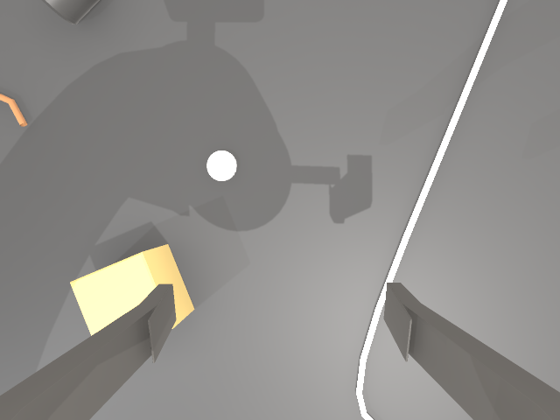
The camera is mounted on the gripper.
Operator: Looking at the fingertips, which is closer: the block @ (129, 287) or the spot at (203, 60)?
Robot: The block @ (129, 287)
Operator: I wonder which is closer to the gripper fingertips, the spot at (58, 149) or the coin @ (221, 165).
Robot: The coin @ (221, 165)
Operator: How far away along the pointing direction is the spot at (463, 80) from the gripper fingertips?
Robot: 4 inches
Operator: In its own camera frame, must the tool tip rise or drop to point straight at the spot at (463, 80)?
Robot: Up
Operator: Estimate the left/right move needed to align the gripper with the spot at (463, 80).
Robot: Right 5 inches
